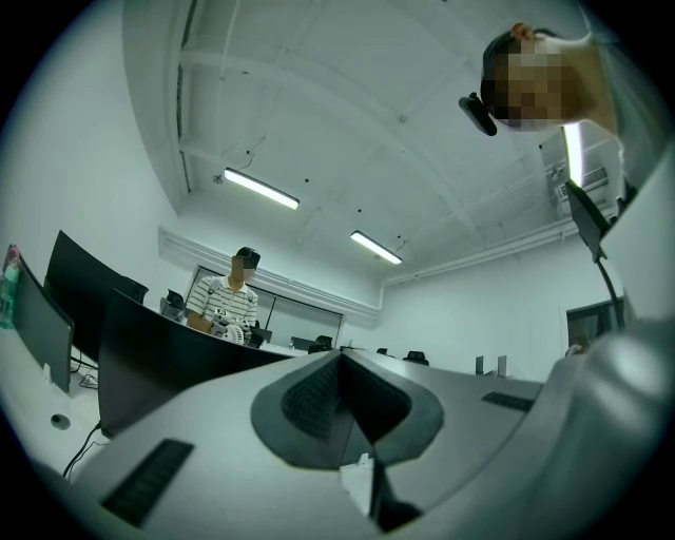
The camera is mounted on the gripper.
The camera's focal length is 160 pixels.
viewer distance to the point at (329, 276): 3.81 m
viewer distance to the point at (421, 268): 3.53 m
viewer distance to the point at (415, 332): 3.33 m
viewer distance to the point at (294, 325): 3.53 m
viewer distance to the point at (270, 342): 3.16 m
